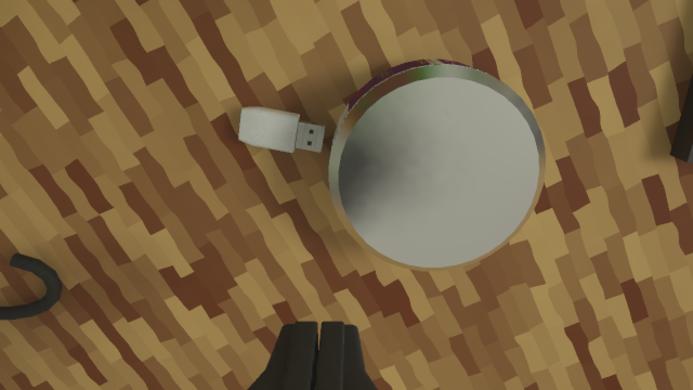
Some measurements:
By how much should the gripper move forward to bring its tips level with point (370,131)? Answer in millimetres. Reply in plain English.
The forward distance from the fingertips along the approach axis to point (370,131) is 51 millimetres.
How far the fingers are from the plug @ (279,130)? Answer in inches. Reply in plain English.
The plug @ (279,130) is located 3.7 inches from the end effector's fingertips.
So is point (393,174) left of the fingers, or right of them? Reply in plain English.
To reach point (393,174), the hand has to go right.
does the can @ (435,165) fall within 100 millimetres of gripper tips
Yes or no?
Yes
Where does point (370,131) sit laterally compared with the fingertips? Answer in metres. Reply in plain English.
Compared with the fingertips, point (370,131) sits off to the side by 0.017 metres right.
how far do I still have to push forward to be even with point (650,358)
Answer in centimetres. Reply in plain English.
In the gripper's forward direction, the gap from the tips to point (650,358) measures 8.4 centimetres.
